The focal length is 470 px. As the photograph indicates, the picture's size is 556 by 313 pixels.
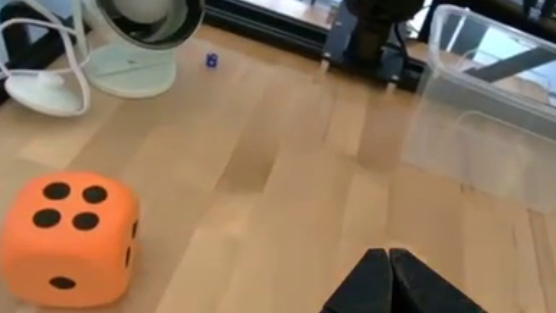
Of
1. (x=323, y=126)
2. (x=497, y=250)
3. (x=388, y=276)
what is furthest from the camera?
(x=323, y=126)

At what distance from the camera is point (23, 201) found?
35.3 cm

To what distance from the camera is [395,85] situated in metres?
0.73

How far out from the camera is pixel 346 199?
526 mm

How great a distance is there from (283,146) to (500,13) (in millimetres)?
687

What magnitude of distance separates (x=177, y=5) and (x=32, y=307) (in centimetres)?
33.0

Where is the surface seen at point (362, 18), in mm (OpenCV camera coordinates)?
(127, -205, 697)

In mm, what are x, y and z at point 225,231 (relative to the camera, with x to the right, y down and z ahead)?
(-50, 74, 463)

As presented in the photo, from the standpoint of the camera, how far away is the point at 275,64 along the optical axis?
2.299 ft

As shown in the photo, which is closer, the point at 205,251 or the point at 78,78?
the point at 205,251

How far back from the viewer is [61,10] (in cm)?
62.0

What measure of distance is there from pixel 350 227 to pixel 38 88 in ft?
1.18

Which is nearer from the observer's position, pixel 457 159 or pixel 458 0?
pixel 457 159

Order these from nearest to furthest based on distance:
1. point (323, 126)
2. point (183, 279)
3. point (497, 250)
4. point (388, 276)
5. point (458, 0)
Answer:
point (388, 276)
point (183, 279)
point (497, 250)
point (323, 126)
point (458, 0)

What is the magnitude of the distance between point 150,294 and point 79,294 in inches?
2.26

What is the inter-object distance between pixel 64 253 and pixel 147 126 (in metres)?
0.24

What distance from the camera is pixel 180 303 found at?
40.0 centimetres

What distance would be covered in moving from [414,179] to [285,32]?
1.090 ft

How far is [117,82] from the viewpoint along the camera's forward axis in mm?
586

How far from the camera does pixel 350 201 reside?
20.70 inches

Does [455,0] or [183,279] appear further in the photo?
[455,0]

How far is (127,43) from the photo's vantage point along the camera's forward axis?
1.628 ft

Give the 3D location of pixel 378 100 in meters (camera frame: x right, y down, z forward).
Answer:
(0.150, -0.083, 0.687)
